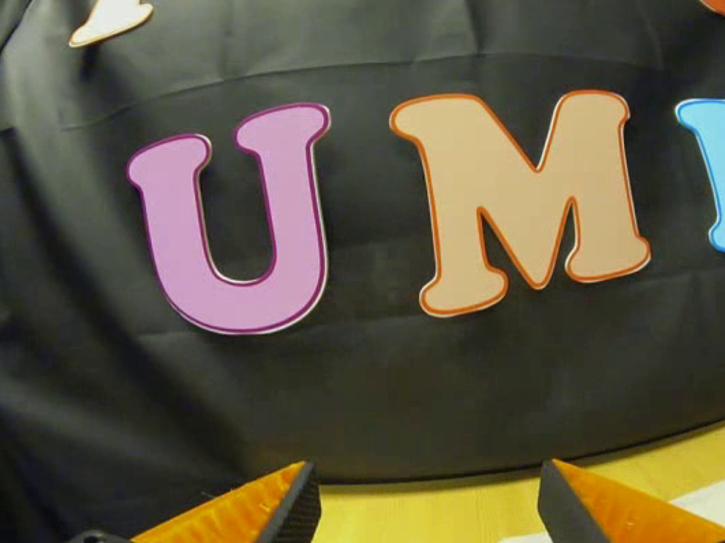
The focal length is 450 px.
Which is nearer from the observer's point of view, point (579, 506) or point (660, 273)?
point (579, 506)

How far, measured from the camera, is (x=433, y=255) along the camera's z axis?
0.534 m

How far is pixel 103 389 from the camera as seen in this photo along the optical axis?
62.4 cm

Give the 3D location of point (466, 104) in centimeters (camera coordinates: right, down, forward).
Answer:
(12.4, -24.0, 50.1)

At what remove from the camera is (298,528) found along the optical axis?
0.109 m

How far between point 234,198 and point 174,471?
53.6 cm

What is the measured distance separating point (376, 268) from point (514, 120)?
279 mm

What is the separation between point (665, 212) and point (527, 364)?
1.020 feet

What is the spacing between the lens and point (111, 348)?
0.617 m

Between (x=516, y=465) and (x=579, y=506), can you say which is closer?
(x=579, y=506)

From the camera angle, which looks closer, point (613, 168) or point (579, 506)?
point (579, 506)

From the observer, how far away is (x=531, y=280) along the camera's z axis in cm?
52.2

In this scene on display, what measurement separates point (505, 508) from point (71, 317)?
2.464ft

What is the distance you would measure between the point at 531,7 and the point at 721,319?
0.603 m

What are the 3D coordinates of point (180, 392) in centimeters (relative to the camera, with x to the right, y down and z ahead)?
(-29.3, 21.1, 62.6)

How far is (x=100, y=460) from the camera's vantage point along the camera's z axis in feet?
2.057

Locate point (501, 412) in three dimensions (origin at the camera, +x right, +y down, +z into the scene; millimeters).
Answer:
(192, 228, 564)

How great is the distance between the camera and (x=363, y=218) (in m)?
0.540

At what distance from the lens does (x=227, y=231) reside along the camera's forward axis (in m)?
0.572

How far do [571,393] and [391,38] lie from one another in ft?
2.040

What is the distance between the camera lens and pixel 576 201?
505mm
